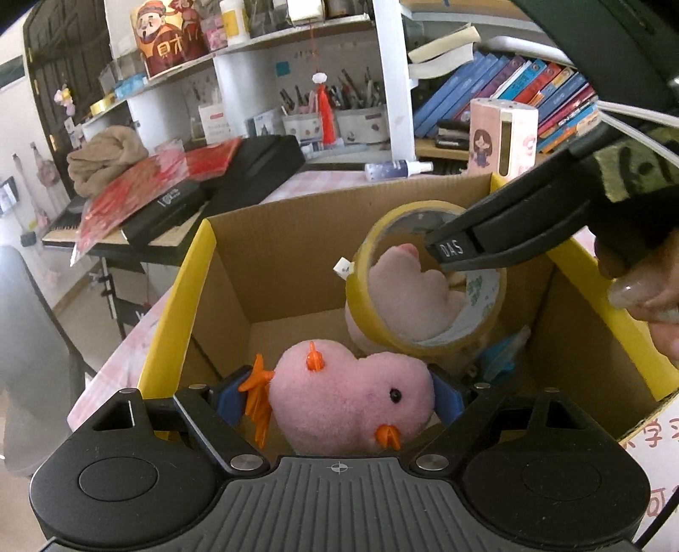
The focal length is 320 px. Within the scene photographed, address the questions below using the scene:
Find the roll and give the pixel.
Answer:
[369,306]

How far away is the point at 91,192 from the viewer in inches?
26.93

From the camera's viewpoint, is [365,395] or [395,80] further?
[395,80]

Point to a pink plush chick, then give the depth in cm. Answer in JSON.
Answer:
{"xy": [352, 404], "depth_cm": 11.1}

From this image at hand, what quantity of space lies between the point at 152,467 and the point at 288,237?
0.206 meters

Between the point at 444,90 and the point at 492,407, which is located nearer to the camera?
the point at 492,407

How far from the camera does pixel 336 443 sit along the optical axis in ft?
0.357

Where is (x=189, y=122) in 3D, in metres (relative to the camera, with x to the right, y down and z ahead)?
(-0.541, -0.604, 0.913)

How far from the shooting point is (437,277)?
0.707 feet

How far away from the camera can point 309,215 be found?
0.232m

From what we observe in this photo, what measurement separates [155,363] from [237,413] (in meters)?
0.048

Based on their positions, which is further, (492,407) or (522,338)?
(522,338)

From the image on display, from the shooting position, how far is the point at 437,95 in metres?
0.491

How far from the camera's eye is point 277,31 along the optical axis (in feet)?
1.681

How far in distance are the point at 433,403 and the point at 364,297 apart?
0.059 m

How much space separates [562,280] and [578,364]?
5.3cm

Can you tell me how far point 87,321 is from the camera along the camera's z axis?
60.34 inches

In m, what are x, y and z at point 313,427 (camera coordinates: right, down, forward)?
(-0.010, 0.049, 0.109)

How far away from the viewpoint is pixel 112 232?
0.524m

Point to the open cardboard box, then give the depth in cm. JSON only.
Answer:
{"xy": [271, 250], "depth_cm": 24.6}
